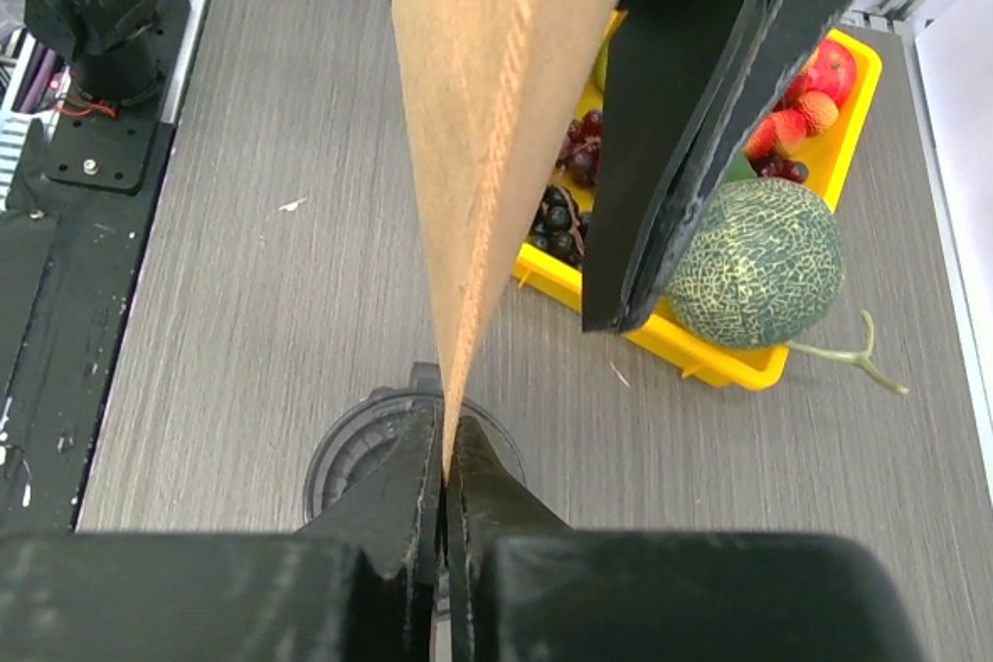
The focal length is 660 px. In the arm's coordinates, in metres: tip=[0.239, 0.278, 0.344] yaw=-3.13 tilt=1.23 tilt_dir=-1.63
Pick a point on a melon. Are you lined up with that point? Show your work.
Melon: at (759, 275)
Where the gripper would land if it went straight down: (360, 536)
Error right in the picture ≈ 0.230 m
Error up in the picture ≈ 0.149 m
Picture right, in the arm's axes = (cos(yaw), sin(yaw)) = (cos(-3.13), sin(-3.13)) = (-1.000, -0.012)
Picture up, in the arm's axes = (-sin(yaw), cos(yaw)) = (0.012, -1.000)
Move = error right · picture right + error up · picture up = 0.230 · (-1.000, -0.012) + 0.149 · (0.012, -1.000) = (-0.228, -0.152) m
Target = tip + move = (0.239, 0.278) + (-0.228, -0.152) = (0.011, 0.126) m
Length of the move = √((-0.228)² + (-0.152)²) = 0.274 m
Lined up (within 0.02 m)? 0.274 ≥ 0.02, so no
